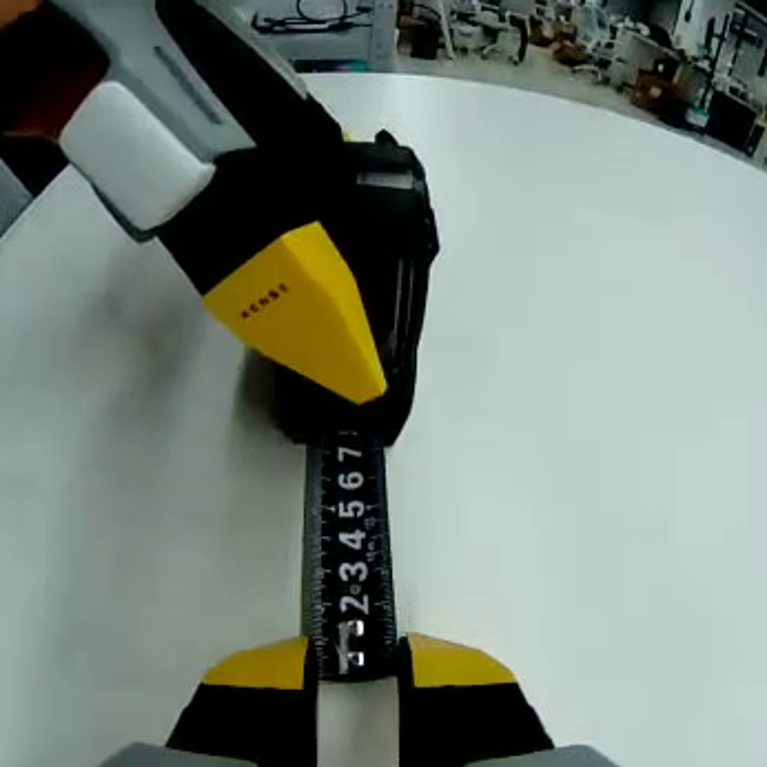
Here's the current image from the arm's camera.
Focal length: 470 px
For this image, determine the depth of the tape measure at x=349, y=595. That's 4.7 in.
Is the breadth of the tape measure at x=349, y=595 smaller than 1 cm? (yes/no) No.
